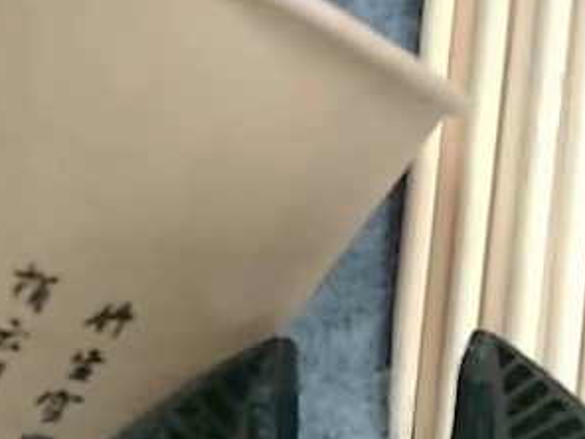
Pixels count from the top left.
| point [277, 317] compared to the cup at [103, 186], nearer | cup at [103, 186] |
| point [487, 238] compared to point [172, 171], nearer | point [172, 171] |
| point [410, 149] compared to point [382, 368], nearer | point [410, 149] |
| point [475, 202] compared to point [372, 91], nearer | point [372, 91] |
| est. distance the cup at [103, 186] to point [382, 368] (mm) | 81 |
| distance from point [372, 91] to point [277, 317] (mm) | 38 |
